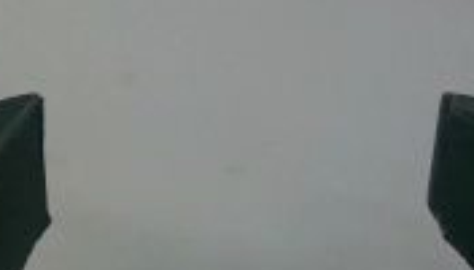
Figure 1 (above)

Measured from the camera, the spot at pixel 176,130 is 19.3 centimetres away.
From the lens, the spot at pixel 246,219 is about 16.9 centimetres away.
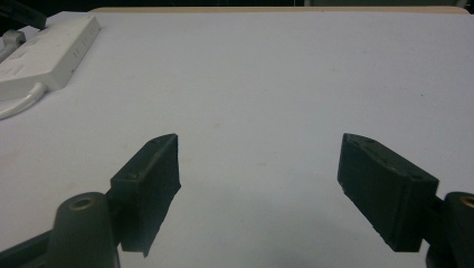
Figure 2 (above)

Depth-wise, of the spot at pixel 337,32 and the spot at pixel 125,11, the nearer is the spot at pixel 337,32.
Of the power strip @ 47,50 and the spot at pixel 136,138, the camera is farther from the power strip @ 47,50.
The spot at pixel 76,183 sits 18.4 centimetres from the camera.
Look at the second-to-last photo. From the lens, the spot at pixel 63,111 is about 20.2 centimetres away.
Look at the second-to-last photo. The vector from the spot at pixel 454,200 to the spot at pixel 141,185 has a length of 10.4 centimetres.
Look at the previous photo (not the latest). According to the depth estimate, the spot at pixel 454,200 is 9.6 centimetres from the camera.
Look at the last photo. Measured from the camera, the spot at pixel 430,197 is 6.6 centimetres away.
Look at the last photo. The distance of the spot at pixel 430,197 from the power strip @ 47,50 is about 45.1 centimetres.
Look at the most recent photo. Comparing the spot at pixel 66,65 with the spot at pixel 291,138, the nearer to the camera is the spot at pixel 291,138.
